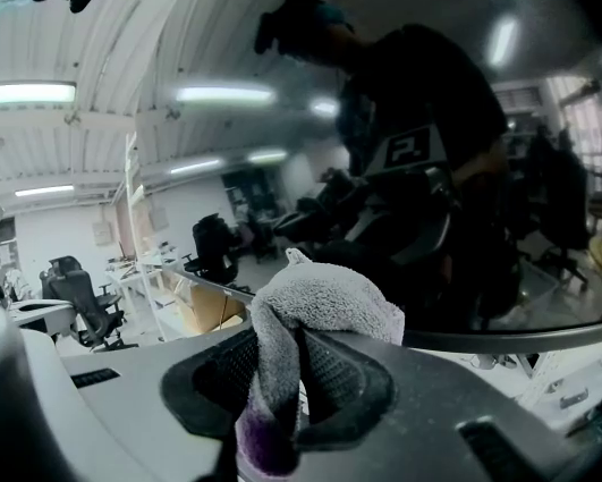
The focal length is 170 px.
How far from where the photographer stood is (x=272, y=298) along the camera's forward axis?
0.299 feet

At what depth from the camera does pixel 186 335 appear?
80.0cm

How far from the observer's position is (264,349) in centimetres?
8.5

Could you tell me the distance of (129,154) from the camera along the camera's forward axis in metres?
0.847

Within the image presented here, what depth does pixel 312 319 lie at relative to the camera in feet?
0.285

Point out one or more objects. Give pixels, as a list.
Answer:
- TV screen [458,174]
- grey-and-purple cloth [328,292]

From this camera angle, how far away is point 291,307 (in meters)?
0.089

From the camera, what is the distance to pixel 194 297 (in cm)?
67.8

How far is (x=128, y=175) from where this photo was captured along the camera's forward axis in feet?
2.823
